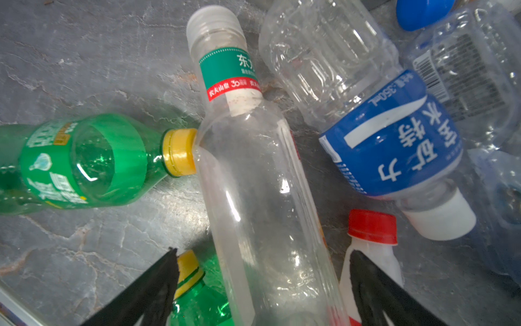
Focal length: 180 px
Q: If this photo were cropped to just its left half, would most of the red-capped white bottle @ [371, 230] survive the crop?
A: no
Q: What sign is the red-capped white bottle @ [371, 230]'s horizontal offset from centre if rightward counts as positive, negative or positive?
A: positive
